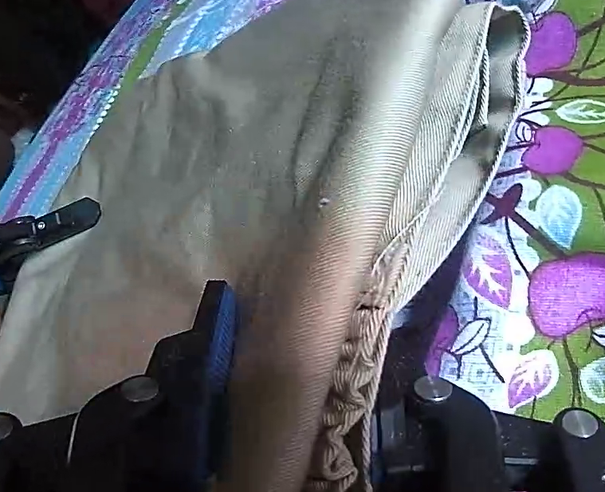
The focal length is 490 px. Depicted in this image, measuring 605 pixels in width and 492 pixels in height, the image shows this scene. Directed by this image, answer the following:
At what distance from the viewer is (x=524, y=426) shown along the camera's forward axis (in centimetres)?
8.2

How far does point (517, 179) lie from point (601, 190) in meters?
0.027

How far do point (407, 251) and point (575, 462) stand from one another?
67 millimetres

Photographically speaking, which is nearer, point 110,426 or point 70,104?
point 110,426

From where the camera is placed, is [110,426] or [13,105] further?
[13,105]

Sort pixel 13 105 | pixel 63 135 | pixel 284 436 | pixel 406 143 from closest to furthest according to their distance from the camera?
pixel 284 436
pixel 406 143
pixel 63 135
pixel 13 105

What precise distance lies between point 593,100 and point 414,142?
0.195 ft

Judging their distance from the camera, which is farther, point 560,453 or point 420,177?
point 420,177

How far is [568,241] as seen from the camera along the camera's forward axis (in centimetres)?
11.5

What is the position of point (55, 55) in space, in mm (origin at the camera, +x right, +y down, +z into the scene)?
(-679, -501, 1136)

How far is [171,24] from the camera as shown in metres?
0.484

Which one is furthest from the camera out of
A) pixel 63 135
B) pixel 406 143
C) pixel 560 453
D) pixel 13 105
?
pixel 13 105

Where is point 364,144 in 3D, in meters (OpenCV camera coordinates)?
(0.016, -0.025, 0.120)

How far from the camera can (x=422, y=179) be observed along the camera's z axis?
0.122m

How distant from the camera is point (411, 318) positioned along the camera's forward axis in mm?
140

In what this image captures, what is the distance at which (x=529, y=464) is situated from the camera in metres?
0.075

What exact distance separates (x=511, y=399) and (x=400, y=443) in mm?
43

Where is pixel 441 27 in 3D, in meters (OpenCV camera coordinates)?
(0.043, -0.065, 0.134)

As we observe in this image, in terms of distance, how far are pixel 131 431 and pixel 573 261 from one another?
0.351ft

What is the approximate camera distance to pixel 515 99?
133 mm

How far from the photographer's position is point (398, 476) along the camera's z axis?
7.5cm

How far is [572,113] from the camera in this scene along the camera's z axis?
12.6cm

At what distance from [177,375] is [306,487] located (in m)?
0.036
